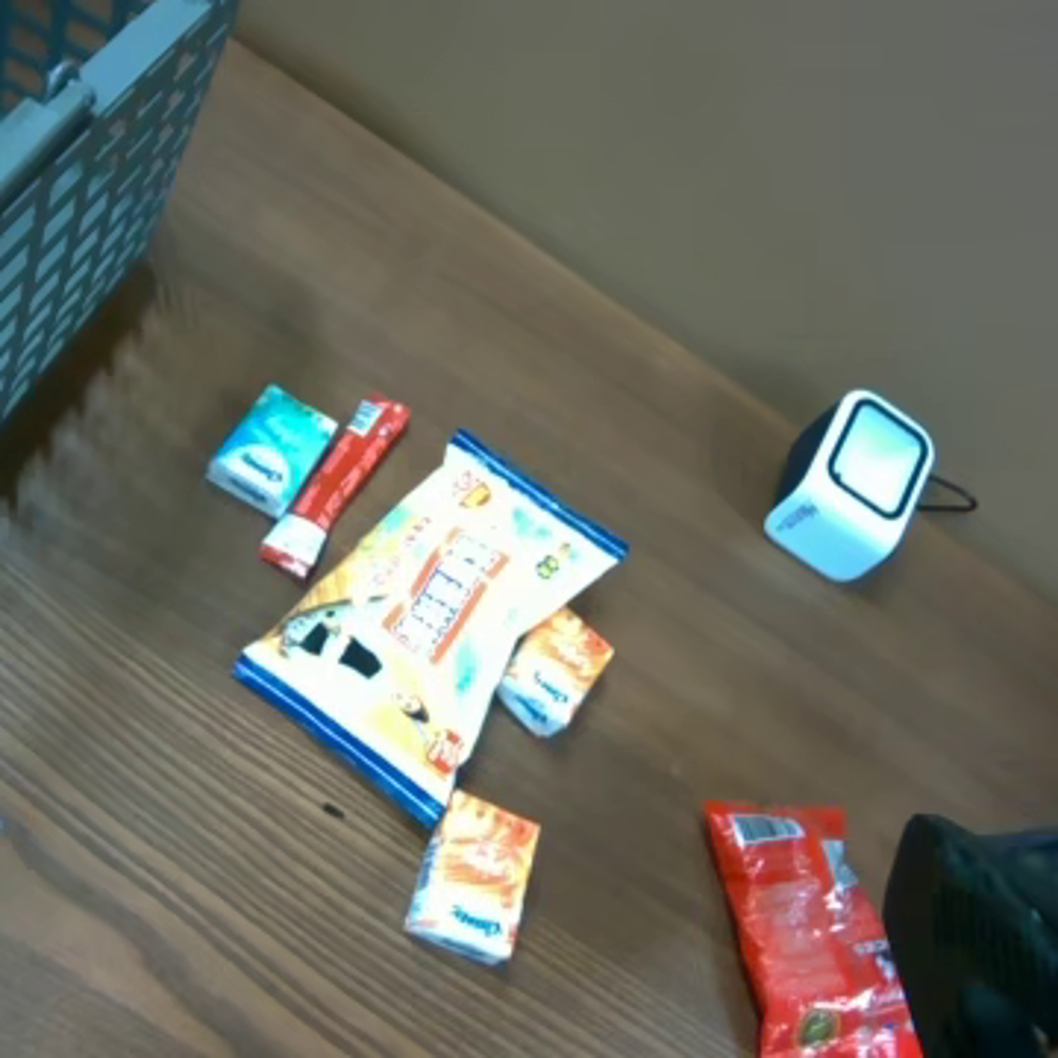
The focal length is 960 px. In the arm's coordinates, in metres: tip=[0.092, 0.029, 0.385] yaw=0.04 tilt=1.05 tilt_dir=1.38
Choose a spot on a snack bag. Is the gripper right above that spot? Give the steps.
Snack bag: pixel (383, 659)
Going straight down, the gripper lands at: (70, 1048)
Offset right in the picture ≈ 0.132 m
Offset up in the picture ≈ 0.197 m
Picture right, in the arm's axes = (cos(yaw), sin(yaw)) = (cos(0.04), sin(0.04)) = (0.999, 0.040)
Picture up, in the arm's axes = (-sin(yaw), cos(yaw)) = (-0.040, 0.999)
Move = offset right * picture right + offset up * picture up = 0.132 * (0.999, 0.040) + 0.197 * (-0.040, 0.999) = (0.124, 0.202) m
Goal = tip + move = (0.092, 0.029) + (0.124, 0.202) = (0.216, 0.231) m
Length of the move = sqrt(0.124^2 + 0.202^2) = 0.237 m
Lined up (within 0.02 m)? 0.237 >= 0.02, so no
